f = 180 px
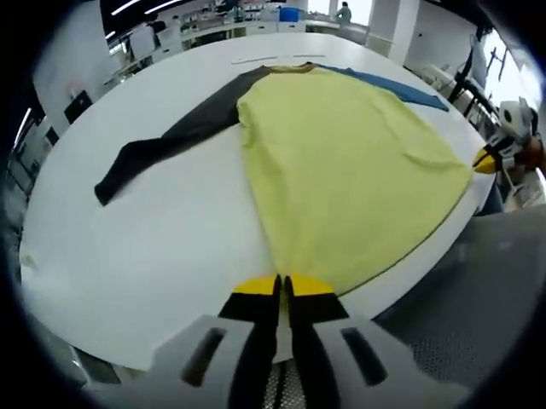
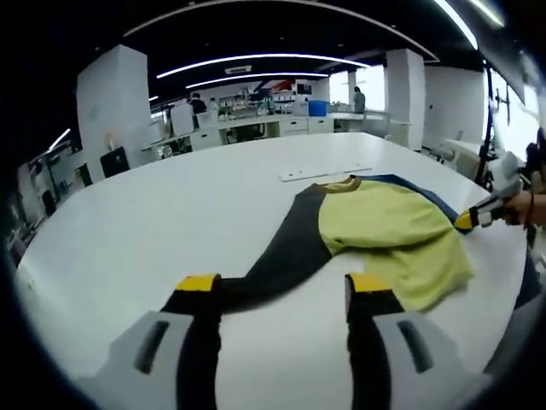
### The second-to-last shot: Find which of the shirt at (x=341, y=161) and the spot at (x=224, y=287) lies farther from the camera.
That's the shirt at (x=341, y=161).

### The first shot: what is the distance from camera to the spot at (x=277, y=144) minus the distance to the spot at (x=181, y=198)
by 0.029 meters

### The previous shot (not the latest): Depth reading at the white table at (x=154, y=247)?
0.143 meters, roughly.

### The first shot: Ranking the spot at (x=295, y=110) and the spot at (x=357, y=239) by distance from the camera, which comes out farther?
It's the spot at (x=295, y=110).

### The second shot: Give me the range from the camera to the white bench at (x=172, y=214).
That's 0.366 meters.

